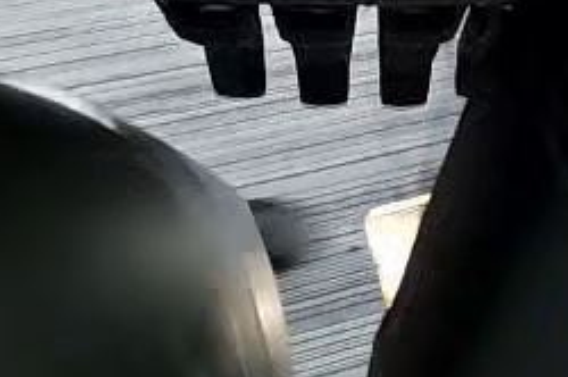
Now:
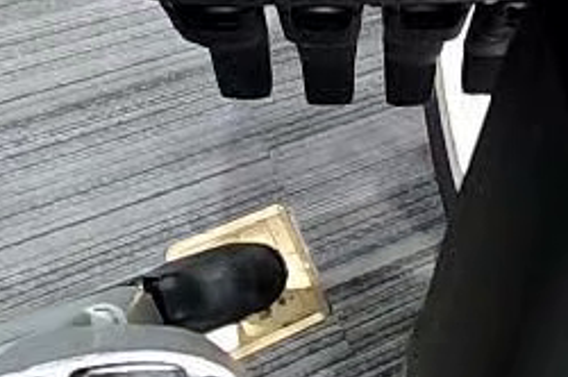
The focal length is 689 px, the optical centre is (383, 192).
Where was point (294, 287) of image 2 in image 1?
hidden
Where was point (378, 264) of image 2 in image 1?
hidden
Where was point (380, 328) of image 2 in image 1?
hidden
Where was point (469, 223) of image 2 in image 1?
on the gripper
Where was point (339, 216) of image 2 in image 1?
hidden
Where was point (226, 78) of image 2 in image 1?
on the gripper
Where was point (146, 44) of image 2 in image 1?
out of view
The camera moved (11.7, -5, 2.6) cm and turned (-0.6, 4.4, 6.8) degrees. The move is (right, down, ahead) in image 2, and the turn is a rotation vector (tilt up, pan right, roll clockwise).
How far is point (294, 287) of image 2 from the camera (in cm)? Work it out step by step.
Same point in image 1: hidden, so can't triangulate
Depth by eye ≈ 61.7 cm
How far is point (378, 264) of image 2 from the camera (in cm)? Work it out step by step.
Same point in image 1: hidden, so can't triangulate
Depth by eye ≈ 63.6 cm
